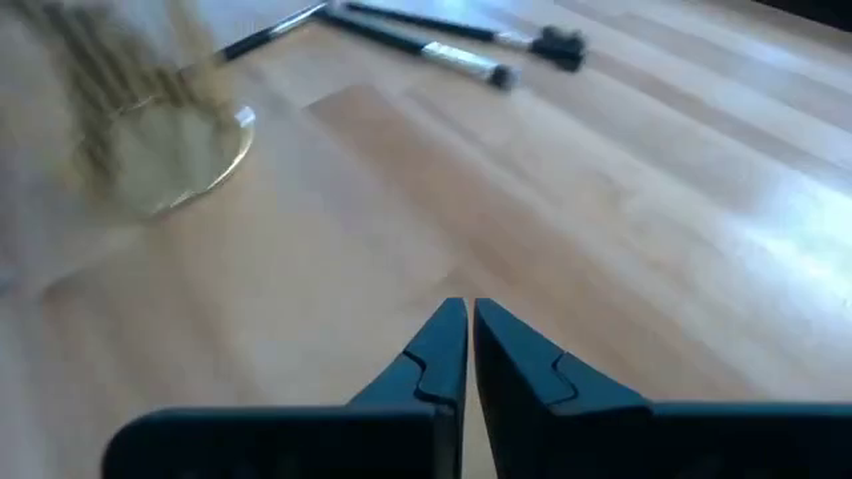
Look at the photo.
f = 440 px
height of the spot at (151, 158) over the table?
0.018 metres
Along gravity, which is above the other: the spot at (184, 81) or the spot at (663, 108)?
The spot at (184, 81)
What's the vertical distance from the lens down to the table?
0.128 metres
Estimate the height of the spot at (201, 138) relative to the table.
0.016 metres
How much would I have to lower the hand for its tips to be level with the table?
0.030 metres
